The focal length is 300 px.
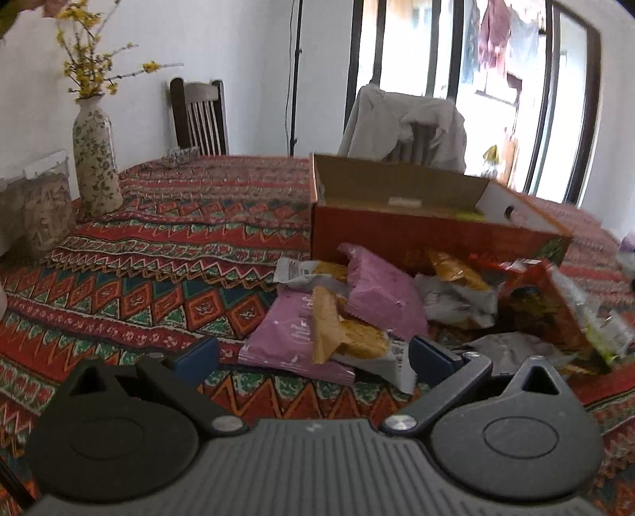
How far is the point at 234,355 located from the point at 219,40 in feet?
4.214

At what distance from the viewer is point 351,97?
68.76 inches

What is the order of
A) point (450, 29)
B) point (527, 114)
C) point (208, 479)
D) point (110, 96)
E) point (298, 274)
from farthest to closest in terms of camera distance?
point (527, 114)
point (450, 29)
point (110, 96)
point (298, 274)
point (208, 479)

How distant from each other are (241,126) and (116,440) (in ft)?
5.446

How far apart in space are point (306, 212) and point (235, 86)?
4.015ft

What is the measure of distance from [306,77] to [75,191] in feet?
5.454

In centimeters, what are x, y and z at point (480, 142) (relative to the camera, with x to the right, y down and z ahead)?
(215.7, -159.8, 321.2)

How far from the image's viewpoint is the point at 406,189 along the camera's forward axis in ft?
1.530

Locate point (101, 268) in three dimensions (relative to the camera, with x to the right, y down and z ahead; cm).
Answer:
(-23.1, 0.4, 26.0)

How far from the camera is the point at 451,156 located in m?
1.122

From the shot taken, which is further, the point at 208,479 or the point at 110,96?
the point at 110,96

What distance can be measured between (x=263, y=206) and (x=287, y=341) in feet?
0.902

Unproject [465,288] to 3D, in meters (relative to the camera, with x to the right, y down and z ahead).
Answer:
(0.118, 0.018, 0.212)

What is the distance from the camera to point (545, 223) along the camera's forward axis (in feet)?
1.039

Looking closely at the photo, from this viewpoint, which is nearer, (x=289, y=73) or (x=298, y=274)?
(x=298, y=274)

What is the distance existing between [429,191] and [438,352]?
0.418 metres

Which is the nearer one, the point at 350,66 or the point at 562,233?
the point at 562,233

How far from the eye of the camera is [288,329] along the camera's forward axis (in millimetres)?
194

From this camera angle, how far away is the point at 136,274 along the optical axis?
10.25 inches

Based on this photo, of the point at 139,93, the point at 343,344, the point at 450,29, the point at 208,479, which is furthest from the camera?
the point at 450,29

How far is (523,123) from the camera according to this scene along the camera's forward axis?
9.467 ft

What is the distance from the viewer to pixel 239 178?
538 millimetres

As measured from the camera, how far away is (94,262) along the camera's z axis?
0.268m
